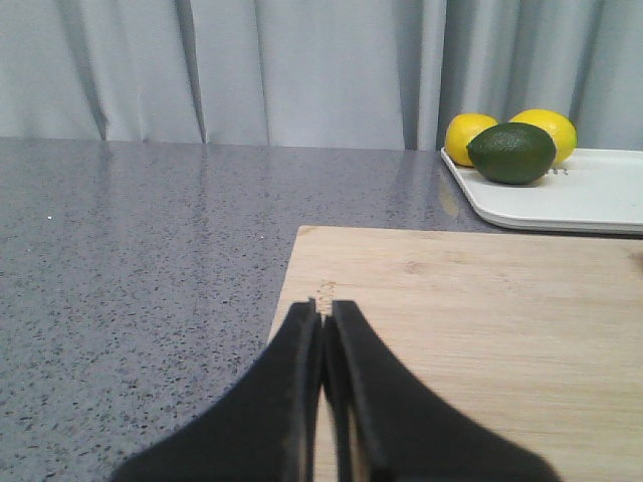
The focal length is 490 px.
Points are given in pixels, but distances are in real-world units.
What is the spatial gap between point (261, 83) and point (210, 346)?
1.490ft

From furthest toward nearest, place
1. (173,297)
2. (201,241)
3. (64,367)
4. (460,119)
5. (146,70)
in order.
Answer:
(146,70)
(460,119)
(201,241)
(173,297)
(64,367)

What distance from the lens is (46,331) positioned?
26.9cm

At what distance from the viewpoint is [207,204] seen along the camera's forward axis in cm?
46.0

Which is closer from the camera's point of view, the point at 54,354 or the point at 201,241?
the point at 54,354

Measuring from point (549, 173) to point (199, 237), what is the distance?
41.0 cm

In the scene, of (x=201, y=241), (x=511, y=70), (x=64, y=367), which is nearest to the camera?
(x=64, y=367)

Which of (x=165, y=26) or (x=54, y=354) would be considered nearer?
(x=54, y=354)

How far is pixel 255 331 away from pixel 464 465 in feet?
0.73

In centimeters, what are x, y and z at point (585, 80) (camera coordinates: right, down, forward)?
(36.0, -18.9, 68.1)

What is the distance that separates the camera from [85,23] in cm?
61.7

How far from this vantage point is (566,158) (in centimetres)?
58.6

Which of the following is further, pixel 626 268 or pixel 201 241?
pixel 201 241

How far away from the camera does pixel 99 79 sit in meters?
0.64

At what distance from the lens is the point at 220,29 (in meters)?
0.61

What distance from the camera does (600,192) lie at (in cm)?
50.9

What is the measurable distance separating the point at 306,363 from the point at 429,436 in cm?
3.1

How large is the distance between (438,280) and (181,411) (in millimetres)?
161

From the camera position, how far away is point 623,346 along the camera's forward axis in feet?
0.79

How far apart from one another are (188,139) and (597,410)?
587mm

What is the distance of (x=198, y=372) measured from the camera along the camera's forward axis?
0.24 metres

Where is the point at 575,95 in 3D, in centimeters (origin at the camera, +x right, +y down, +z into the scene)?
(34.4, -16.7, 67.6)

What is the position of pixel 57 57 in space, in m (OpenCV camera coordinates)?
(-0.337, -0.205, 0.633)
